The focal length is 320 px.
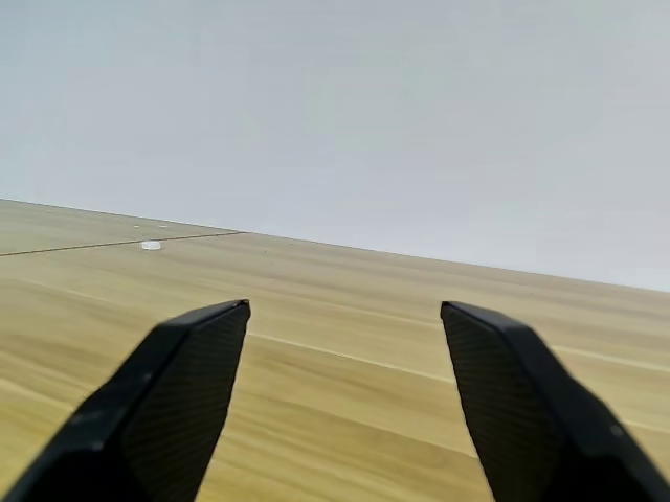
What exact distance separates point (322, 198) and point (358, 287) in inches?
10.19

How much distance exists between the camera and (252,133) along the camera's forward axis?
0.62 meters

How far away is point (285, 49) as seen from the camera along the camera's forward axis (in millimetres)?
558

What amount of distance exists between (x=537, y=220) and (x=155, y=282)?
0.59m

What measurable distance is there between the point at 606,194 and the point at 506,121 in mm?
199

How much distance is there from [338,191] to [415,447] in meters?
0.51

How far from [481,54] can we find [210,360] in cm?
60.2

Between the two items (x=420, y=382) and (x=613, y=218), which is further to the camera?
(x=613, y=218)

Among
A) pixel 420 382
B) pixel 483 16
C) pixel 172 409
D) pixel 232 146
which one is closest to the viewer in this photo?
pixel 172 409

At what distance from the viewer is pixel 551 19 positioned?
458mm

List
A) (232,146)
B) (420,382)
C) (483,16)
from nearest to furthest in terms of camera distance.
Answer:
(420,382) < (483,16) < (232,146)

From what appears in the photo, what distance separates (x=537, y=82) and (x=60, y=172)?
3.277ft

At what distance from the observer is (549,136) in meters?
0.51

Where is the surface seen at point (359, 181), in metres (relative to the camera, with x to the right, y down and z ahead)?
(0.037, -0.171, 0.603)

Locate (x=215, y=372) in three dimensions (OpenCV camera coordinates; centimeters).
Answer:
(-3.1, 2.5, 7.9)

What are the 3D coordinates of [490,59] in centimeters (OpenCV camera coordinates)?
(23.3, -32.9, 49.1)

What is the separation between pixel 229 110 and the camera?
2.030ft

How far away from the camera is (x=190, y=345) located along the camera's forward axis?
6.7cm

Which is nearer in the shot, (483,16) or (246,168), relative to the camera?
(483,16)

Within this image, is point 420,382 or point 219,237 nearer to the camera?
point 420,382

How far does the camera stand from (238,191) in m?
0.67

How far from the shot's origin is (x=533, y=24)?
0.47 metres

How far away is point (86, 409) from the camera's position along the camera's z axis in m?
0.05
